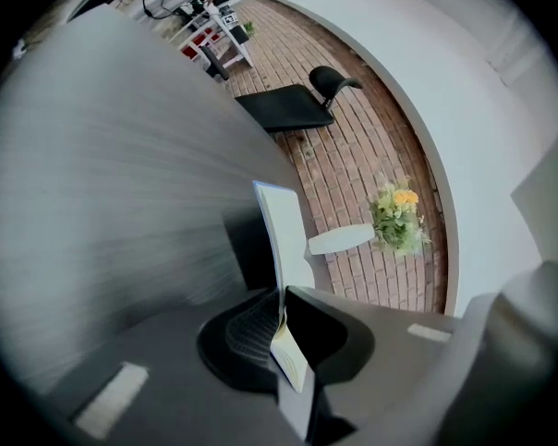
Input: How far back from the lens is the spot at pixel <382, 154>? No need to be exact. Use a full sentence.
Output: In camera coordinates, the spot at pixel <382, 154> has a depth of 53 cm.
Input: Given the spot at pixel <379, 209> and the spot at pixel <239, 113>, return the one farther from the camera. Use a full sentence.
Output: Comparing how far the spot at pixel <379, 209> and the spot at pixel <239, 113> are from the camera, the farther is the spot at pixel <379, 209>.
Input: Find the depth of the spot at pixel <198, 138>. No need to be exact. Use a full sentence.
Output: Along the camera's viewing axis, the spot at pixel <198, 138> is 11 cm out.
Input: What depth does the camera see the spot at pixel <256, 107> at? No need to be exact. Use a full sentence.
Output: The distance between the camera and the spot at pixel <256, 107> comes out to 50 cm.
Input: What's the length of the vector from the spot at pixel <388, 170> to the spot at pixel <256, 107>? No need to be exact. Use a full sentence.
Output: The spot at pixel <388, 170> and the spot at pixel <256, 107> sit about 67 cm from each other.
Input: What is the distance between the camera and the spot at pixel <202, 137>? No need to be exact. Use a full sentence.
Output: Along the camera's viewing axis, the spot at pixel <202, 137> is 12 cm out.
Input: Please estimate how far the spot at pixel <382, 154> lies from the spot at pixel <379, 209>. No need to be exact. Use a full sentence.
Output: Measured point to point, the spot at pixel <382, 154> and the spot at pixel <379, 209> are 39 cm apart.
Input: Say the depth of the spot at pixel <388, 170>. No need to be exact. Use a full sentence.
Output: Seen from the camera, the spot at pixel <388, 170> lies at a depth of 53 cm.
